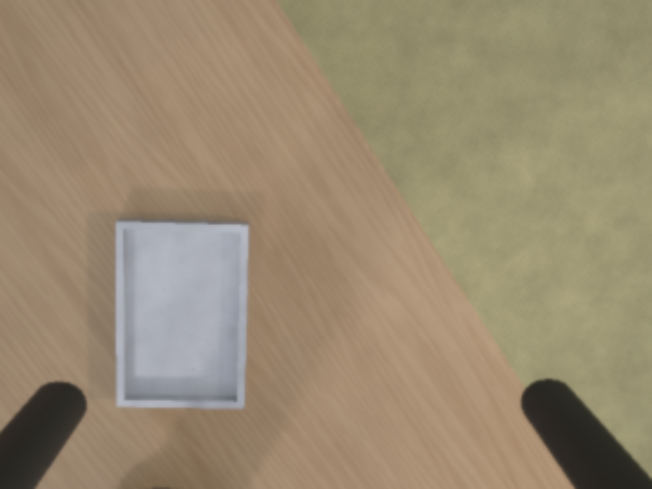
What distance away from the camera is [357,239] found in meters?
0.41

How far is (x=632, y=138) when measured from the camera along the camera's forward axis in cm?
111.7

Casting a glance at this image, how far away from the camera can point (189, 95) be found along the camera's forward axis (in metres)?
0.38

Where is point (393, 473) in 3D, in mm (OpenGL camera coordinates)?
(45, -153, -458)

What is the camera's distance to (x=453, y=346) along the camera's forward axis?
0.44 meters

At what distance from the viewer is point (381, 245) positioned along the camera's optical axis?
416 mm

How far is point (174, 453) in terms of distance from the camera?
17.44 inches

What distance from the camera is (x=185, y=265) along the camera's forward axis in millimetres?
408

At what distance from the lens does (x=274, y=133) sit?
0.39 m

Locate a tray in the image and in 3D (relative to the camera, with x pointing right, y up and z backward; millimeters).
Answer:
[182, 312], at (-92, -42, -415)
